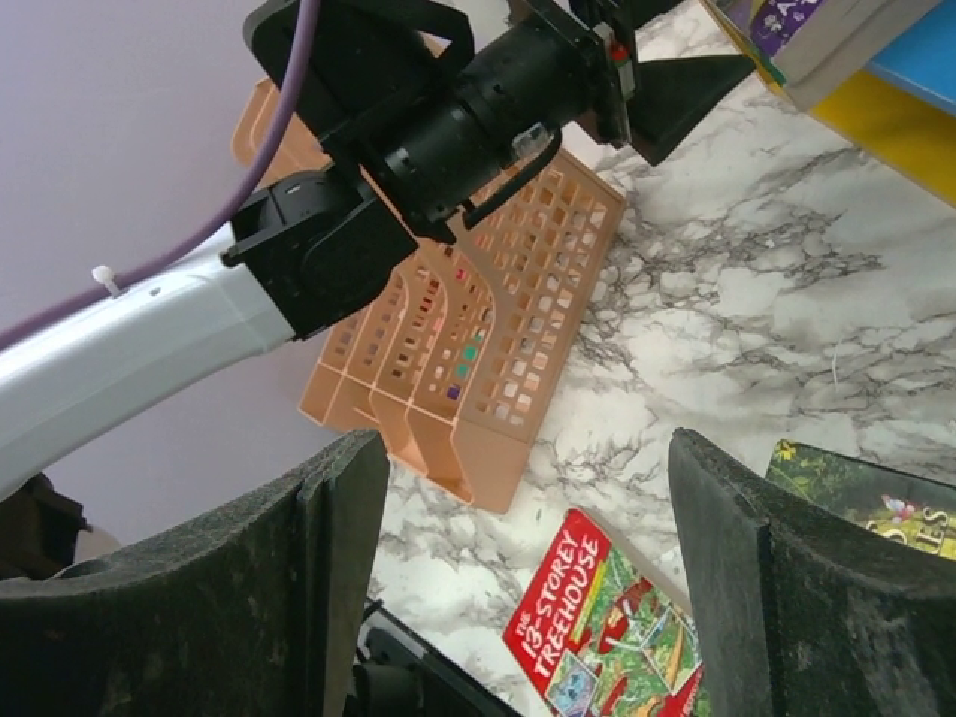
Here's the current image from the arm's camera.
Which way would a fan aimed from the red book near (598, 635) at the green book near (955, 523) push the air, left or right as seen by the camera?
Right
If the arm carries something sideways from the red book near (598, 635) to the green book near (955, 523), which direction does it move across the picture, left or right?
Right
